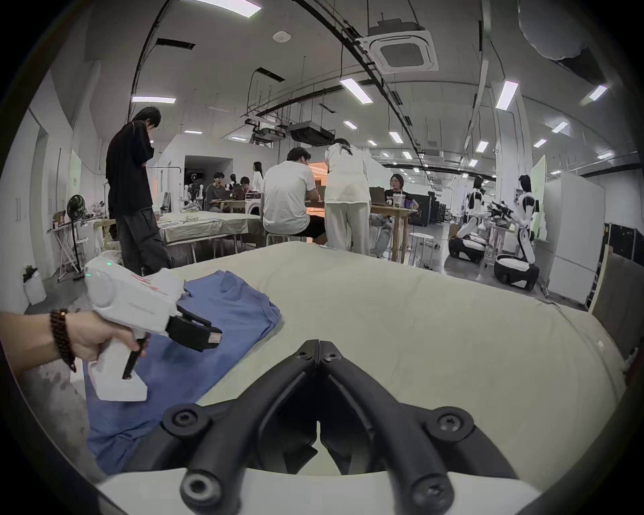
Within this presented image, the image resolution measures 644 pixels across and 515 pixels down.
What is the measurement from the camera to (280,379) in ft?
0.23

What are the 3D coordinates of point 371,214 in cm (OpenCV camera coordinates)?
(64.4, -56.5, 241.8)

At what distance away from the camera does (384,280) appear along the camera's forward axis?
69.2 cm

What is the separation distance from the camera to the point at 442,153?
5.88 meters

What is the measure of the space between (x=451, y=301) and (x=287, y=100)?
21.325 ft

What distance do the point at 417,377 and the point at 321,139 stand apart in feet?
24.37

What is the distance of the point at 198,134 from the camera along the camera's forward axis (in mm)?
4626

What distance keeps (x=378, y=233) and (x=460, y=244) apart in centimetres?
172.7

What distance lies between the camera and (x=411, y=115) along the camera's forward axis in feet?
16.58

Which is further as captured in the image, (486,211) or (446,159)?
(446,159)

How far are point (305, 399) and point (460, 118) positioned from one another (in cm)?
775.6

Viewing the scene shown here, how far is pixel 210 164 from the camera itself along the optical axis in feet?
18.69

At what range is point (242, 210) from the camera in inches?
114.05

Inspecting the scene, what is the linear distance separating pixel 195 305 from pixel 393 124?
759.5 centimetres

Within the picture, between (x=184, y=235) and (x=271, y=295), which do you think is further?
(x=184, y=235)

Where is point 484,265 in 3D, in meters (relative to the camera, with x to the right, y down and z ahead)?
(2.831, 0.128, 2.553)

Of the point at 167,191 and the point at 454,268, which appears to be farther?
the point at 167,191

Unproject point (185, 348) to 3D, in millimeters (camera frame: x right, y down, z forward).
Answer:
(-275, 183, 291)

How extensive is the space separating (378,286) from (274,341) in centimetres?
41.4

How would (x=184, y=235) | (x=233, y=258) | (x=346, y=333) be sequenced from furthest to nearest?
1. (x=184, y=235)
2. (x=233, y=258)
3. (x=346, y=333)

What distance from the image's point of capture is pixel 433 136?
5.64 meters

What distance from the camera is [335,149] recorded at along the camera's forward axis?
1445mm

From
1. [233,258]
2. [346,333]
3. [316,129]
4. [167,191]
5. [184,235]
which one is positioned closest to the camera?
[346,333]
